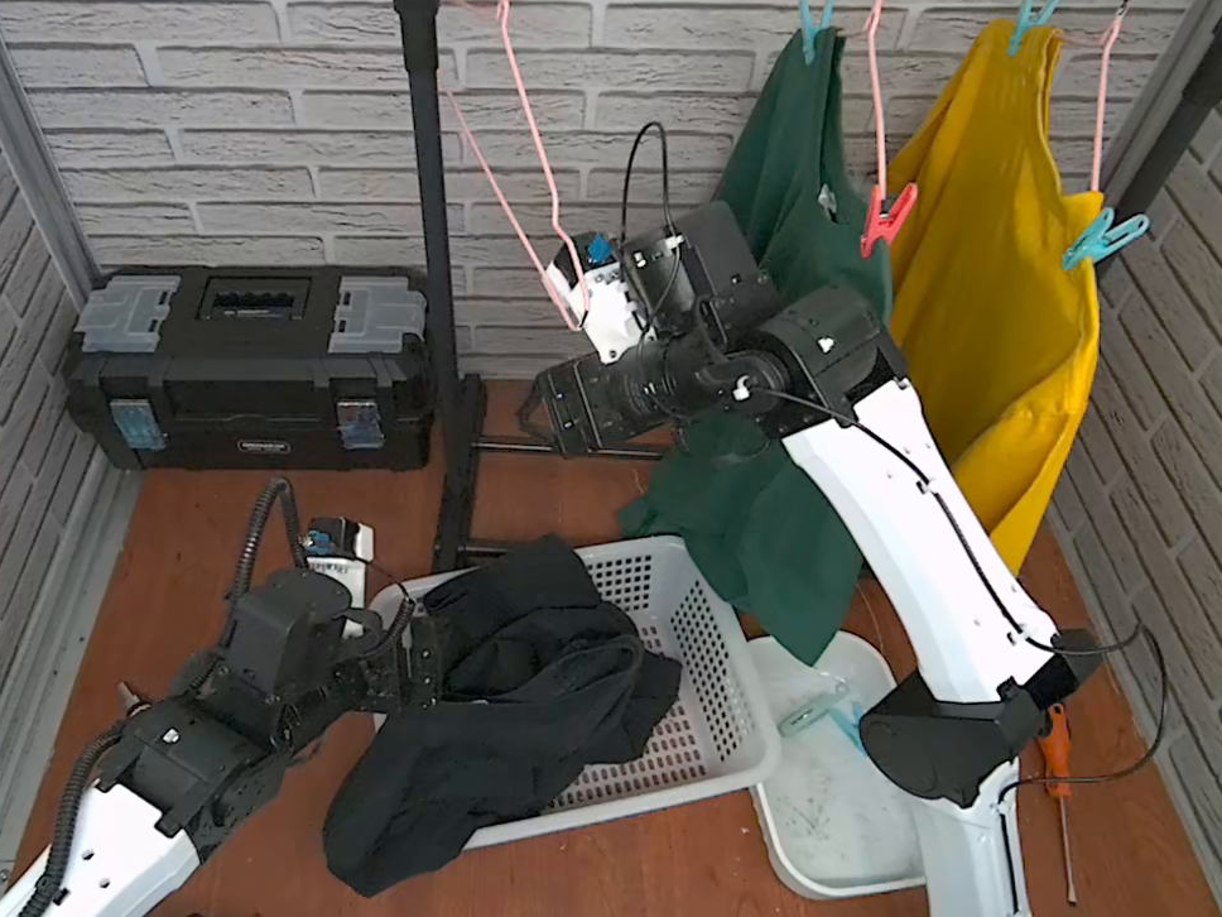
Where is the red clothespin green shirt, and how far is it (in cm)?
(886, 226), 57.2 cm
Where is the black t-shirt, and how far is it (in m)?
(527, 652), 0.885 m
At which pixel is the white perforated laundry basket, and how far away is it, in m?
(712, 729), 0.903 m
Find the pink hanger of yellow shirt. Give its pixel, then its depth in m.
(1096, 137), 0.607 m
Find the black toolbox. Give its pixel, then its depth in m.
(259, 368), 1.007 m
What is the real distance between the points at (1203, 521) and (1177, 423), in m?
0.104
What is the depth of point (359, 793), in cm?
75.8
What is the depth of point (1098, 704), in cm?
94.7
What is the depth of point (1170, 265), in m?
0.955
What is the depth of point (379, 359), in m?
1.005
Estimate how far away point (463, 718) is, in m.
0.774
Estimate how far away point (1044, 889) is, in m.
0.838
